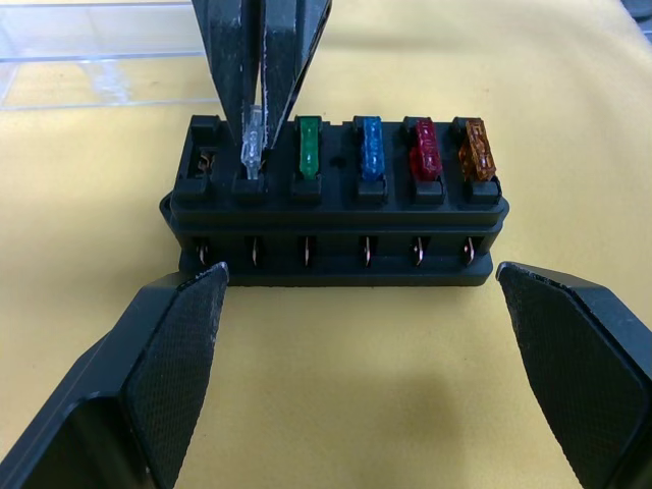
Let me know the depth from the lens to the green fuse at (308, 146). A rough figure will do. 11 cm
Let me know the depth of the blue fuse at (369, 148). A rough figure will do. 11 cm
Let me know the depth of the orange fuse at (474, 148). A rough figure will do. 11 cm
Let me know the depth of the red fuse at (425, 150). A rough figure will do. 11 cm
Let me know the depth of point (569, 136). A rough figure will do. 16 cm
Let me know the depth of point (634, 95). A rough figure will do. 18 cm
